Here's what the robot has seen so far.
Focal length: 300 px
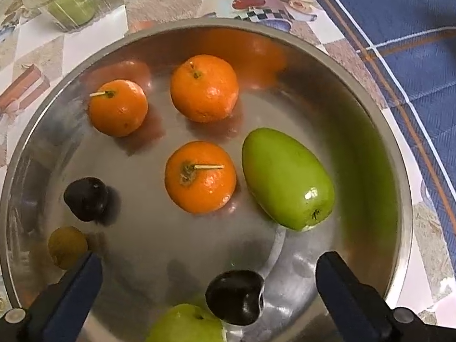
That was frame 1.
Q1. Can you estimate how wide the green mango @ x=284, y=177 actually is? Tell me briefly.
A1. Measured across, the green mango @ x=284, y=177 comes to 0.036 m.

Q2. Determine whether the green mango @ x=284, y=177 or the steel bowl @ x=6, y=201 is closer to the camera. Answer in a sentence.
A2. Between the steel bowl @ x=6, y=201 and the green mango @ x=284, y=177, the nearer to the camera turns out to be the green mango.

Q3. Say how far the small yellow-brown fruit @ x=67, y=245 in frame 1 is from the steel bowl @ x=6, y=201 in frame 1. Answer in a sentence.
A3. The segment joining the small yellow-brown fruit @ x=67, y=245 in frame 1 and the steel bowl @ x=6, y=201 in frame 1 has a length of 0.053 m.

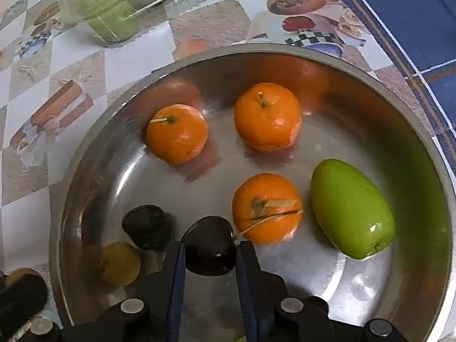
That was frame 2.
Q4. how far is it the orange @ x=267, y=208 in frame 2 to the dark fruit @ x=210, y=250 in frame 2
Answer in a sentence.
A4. The distance from the orange @ x=267, y=208 in frame 2 to the dark fruit @ x=210, y=250 in frame 2 is 0.035 m.

